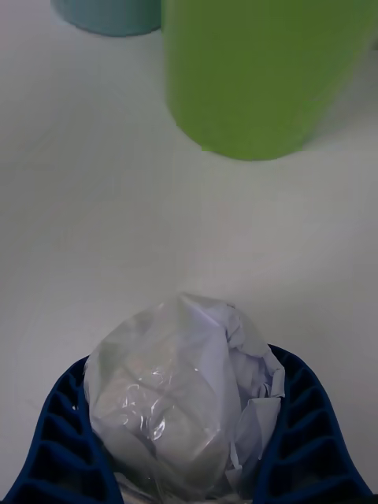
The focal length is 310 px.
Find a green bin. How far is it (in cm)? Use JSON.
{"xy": [260, 75], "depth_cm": 18.6}
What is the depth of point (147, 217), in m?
0.246
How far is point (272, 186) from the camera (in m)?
0.261
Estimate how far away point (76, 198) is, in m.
0.249
